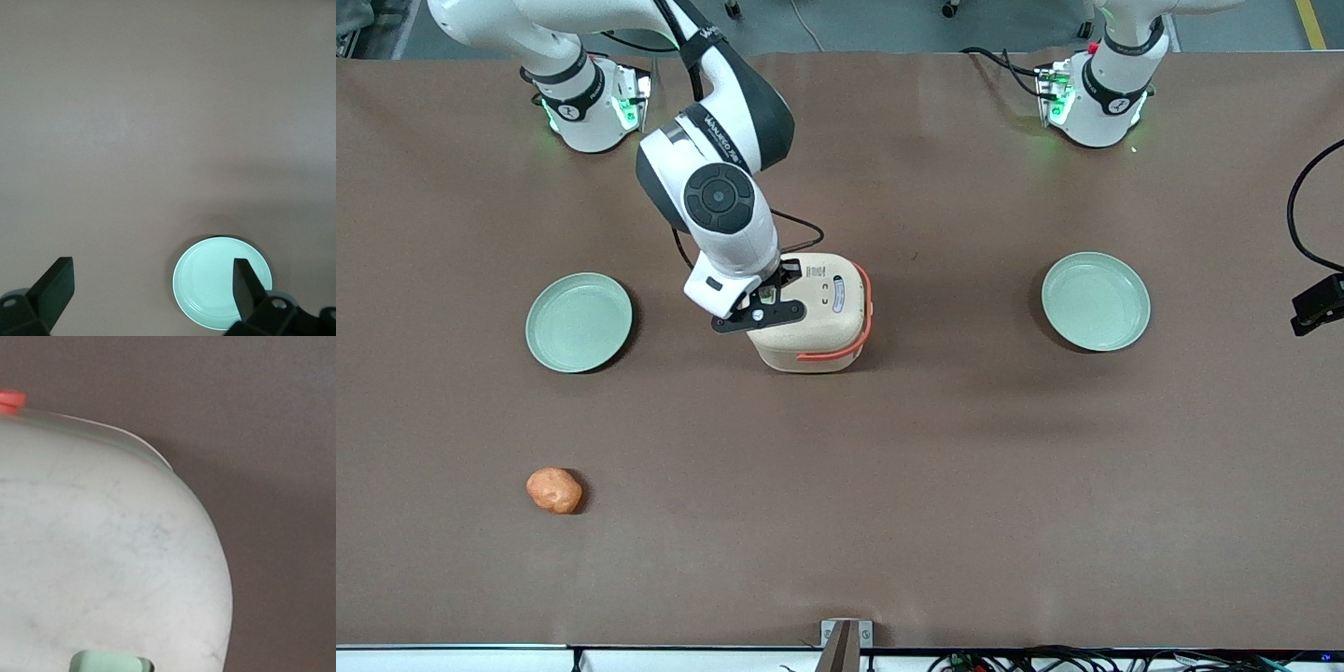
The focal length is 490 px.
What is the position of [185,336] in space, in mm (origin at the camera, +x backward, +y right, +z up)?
(-305, 10, 100)

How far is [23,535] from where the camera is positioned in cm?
13.6

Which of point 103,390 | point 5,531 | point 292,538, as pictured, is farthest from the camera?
point 292,538

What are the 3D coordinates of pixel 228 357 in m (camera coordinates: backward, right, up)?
(-0.308, 0.036, 0.088)

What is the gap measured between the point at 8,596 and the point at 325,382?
0.248 metres

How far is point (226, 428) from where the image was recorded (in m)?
0.317

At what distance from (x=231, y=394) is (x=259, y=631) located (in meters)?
0.163

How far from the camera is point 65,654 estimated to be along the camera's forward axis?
0.470 feet

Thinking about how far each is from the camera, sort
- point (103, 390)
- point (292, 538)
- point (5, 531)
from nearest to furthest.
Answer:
point (5, 531) → point (103, 390) → point (292, 538)

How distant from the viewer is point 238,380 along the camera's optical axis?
312mm

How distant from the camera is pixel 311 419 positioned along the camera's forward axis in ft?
1.046

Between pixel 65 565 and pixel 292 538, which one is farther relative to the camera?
pixel 292 538

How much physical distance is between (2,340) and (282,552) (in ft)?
0.737

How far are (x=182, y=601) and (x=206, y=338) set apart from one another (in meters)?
0.206

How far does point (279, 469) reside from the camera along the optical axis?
0.324 m

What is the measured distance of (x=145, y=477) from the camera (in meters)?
0.146

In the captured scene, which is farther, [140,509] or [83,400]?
[83,400]

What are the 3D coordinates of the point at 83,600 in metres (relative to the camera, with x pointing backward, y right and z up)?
(-0.141, -0.025, -0.028)

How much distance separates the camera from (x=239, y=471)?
32.3 cm

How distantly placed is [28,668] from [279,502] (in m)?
0.224

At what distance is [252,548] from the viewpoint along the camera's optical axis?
1.094ft

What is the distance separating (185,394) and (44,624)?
20.4 cm

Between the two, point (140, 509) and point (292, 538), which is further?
point (292, 538)
